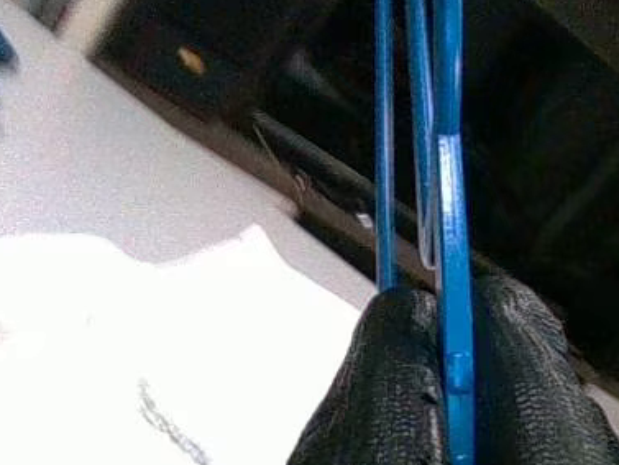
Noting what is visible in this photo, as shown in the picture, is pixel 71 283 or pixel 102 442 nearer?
pixel 102 442

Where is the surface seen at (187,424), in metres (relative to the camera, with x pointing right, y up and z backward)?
(-0.067, -0.108, -0.382)

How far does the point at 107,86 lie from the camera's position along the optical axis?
953 mm

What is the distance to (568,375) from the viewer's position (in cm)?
6.9

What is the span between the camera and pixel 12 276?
0.426m

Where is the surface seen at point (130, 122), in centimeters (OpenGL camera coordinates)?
(-22.2, 13.8, -86.9)

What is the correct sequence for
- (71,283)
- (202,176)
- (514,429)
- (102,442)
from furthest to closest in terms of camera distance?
(202,176), (71,283), (102,442), (514,429)

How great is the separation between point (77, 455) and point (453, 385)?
28.2cm

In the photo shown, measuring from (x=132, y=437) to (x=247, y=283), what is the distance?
0.972ft

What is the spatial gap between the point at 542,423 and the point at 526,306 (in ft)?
0.068

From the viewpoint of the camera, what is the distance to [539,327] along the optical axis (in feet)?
0.250

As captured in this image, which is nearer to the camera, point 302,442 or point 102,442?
point 302,442

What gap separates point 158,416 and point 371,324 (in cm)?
31.6

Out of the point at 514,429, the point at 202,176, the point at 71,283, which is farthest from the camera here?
the point at 202,176

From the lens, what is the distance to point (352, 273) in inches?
33.51

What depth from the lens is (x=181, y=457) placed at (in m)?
0.356

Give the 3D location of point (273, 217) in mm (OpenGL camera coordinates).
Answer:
(-45, 19, -872)

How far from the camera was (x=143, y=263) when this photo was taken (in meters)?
0.544

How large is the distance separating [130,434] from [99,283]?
6.28 inches

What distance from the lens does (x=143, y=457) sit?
33.7 centimetres

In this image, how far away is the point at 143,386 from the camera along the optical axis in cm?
38.0

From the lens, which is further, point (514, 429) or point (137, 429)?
point (137, 429)
